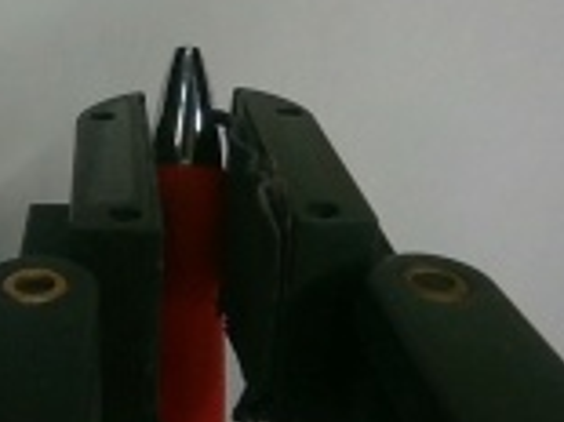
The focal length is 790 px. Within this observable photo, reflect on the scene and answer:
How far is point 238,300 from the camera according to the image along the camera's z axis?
0.308 ft

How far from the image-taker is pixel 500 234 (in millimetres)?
169

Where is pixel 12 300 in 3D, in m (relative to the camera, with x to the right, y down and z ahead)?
(-0.024, 0.008, 0.069)

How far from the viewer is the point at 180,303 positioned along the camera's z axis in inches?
4.08

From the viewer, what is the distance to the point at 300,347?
0.272ft

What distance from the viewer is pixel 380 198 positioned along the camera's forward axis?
0.17 m

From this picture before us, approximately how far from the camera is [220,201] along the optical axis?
4.06 inches

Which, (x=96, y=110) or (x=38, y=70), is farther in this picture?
(x=38, y=70)

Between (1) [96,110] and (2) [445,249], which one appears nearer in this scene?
(1) [96,110]

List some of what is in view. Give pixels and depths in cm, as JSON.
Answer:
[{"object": "red pen", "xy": [183, 300], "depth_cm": 10.4}]

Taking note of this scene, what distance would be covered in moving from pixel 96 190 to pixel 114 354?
0.057 ft

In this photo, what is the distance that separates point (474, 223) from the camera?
0.554 ft

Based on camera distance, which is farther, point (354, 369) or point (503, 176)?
point (503, 176)

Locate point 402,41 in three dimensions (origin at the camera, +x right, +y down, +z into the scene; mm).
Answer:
(25, -37, 177)

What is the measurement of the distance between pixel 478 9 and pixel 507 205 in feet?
0.15

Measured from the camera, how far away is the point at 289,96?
0.550 ft
